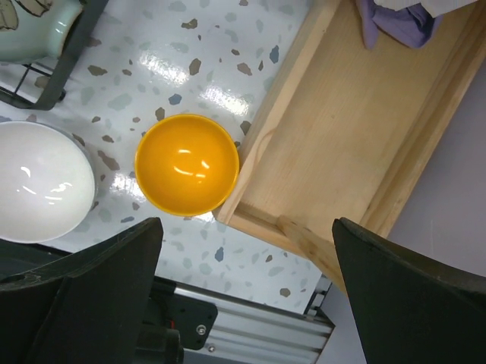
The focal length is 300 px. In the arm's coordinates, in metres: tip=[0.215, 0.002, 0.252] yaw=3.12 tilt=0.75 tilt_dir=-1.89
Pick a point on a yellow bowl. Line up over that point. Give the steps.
Yellow bowl: at (186, 157)
Spot straight below the gripper: (200, 171)
Gap right in the image ≈ -0.016 m
Gap up in the image ≈ 0.018 m
Image right, in the arm's axes = (cos(yaw), sin(yaw)) = (cos(3.12), sin(3.12)) = (-1.000, 0.022)
Image up, in the arm's axes = (-sin(yaw), cos(yaw)) = (-0.022, -1.000)
Move = gap right × image right + gap up × image up = -0.016 × (-1.000, 0.022) + 0.018 × (-0.022, -1.000) = (0.016, -0.018) m
Goal = tip + move = (0.215, 0.002) + (0.016, -0.018) = (0.231, -0.016) m
Length of the move = √(0.016² + (-0.018)²) = 0.024 m
Lined up to begin with (within 0.02 m)? 0.024 ≥ 0.02, so no
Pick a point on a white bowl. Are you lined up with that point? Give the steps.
White bowl: at (48, 189)
Spot straight below the gripper: (200, 171)
Gap right in the image ≈ -0.174 m
Gap up in the image ≈ -0.018 m
Image right, in the arm's axes = (cos(yaw), sin(yaw)) = (cos(3.12), sin(3.12)) = (-1.000, 0.022)
Image up, in the arm's axes = (-sin(yaw), cos(yaw)) = (-0.022, -1.000)
Move = gap right × image right + gap up × image up = -0.174 × (-1.000, 0.022) + (-0.018) × (-0.022, -1.000) = (0.174, 0.014) m
Goal = tip + move = (0.215, 0.002) + (0.174, 0.014) = (0.389, 0.016) m
Length of the move = √(0.174² + 0.014²) = 0.175 m
Lined up (within 0.02 m)? 0.175 ≥ 0.02, so no
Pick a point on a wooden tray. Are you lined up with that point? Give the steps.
Wooden tray: at (351, 119)
Spot straight below the gripper: (200, 171)
Gap right in the image ≈ 0.215 m
Gap up in the image ≈ 0.065 m
Image right, in the arm's axes = (cos(yaw), sin(yaw)) = (cos(3.12), sin(3.12)) = (-1.000, 0.022)
Image up, in the arm's axes = (-sin(yaw), cos(yaw)) = (-0.022, -1.000)
Move = gap right × image right + gap up × image up = 0.215 × (-1.000, 0.022) + 0.065 × (-0.022, -1.000) = (-0.216, -0.060) m
Goal = tip + move = (0.215, 0.002) + (-0.216, -0.060) = (-0.001, -0.058) m
Length of the move = √((-0.216)² + (-0.060)²) = 0.224 m
Lined up (within 0.02 m)? 0.224 ≥ 0.02, so no
